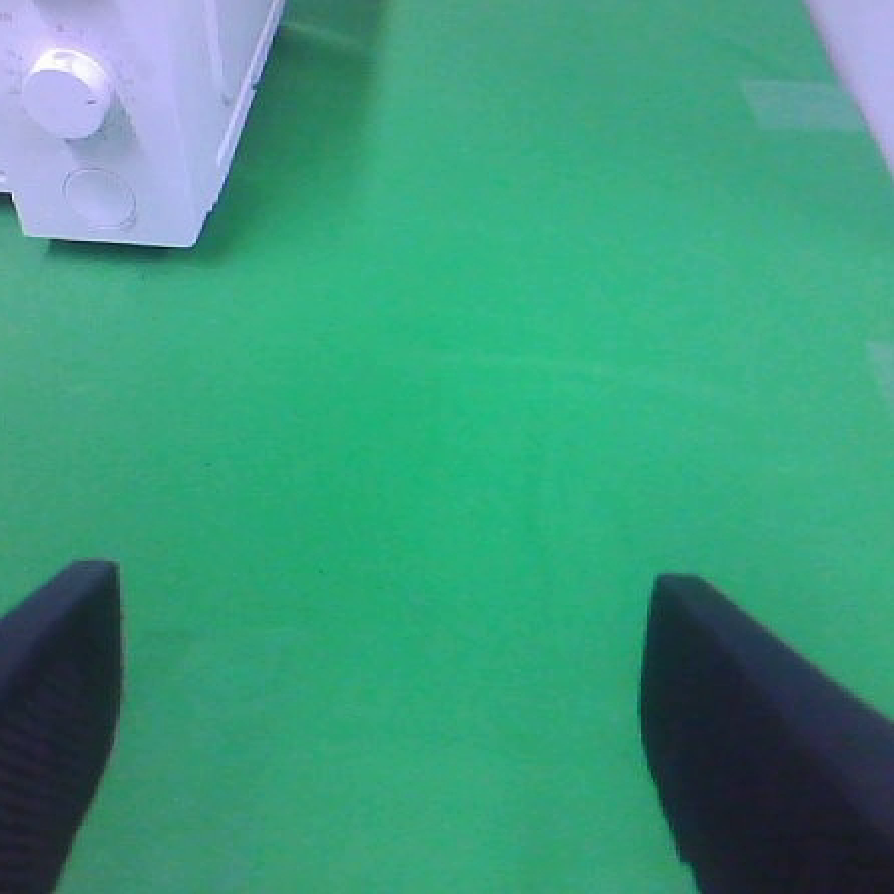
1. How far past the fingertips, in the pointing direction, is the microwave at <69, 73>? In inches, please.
14.0 in
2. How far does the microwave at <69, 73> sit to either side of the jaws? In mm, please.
134 mm left
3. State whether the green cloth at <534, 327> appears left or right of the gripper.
right
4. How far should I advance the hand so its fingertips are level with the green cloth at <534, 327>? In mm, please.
389 mm
